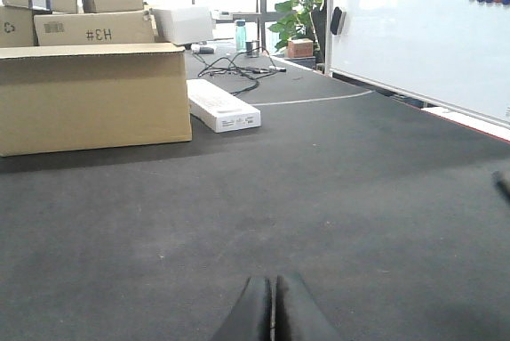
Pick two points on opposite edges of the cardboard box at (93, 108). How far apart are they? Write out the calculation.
Actual span ≈ 24.2 cm
Opposite edges: (91, 47), (95, 147)
Span in the image = √((95 − 91)² + (147 − 47)²) = 100 px
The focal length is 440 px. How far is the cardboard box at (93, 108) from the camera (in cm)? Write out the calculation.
Distance from the camera = focal length × actual span ÷ span in the image = 440 × 24.2 ÷ 100 = 106.5 cm
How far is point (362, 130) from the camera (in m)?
1.219
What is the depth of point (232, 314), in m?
0.101
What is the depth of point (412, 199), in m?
0.812
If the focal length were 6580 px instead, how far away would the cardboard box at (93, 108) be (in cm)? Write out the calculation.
Distance from the camera = focal length × actual span ÷ span in the image = 6580 × 24.2 ÷ 100 = 1592.4 cm
